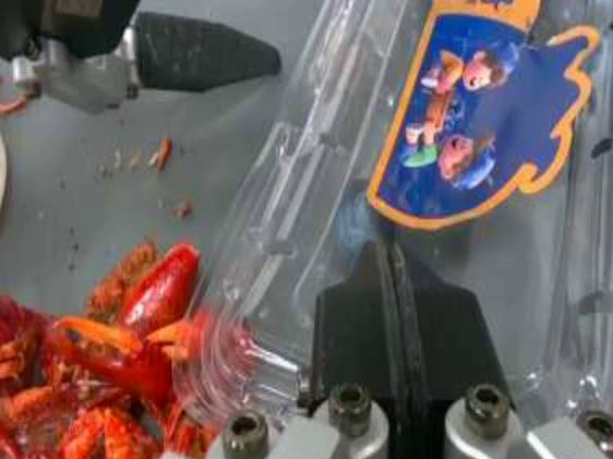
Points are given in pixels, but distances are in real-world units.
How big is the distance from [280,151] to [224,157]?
26 millimetres

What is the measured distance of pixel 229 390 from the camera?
0.146m

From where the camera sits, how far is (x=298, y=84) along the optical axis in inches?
8.96

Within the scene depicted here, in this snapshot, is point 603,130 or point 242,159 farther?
point 242,159

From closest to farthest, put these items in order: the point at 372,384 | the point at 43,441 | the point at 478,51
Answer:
the point at 372,384 < the point at 43,441 < the point at 478,51

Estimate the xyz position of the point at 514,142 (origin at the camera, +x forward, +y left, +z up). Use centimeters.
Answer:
(15.3, -6.1, 1.9)

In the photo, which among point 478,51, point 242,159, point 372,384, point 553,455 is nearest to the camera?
point 553,455

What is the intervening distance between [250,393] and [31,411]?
0.057 meters

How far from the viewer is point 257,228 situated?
188 mm

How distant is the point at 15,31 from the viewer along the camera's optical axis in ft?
0.517

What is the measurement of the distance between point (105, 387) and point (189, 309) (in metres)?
0.032

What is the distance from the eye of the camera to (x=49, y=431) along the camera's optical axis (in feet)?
0.455

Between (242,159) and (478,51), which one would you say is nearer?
(478,51)

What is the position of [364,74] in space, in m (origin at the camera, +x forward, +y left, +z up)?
(0.210, -0.023, 0.045)

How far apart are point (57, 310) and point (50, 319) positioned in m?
0.021

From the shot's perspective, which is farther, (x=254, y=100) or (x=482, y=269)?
(x=254, y=100)

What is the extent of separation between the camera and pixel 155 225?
212mm

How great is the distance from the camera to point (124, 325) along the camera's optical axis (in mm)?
158

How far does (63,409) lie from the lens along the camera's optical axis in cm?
14.2

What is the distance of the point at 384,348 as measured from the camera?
101mm

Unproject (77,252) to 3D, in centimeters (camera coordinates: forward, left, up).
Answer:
(22.0, 9.2, -0.7)

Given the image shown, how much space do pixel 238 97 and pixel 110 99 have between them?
0.195 feet
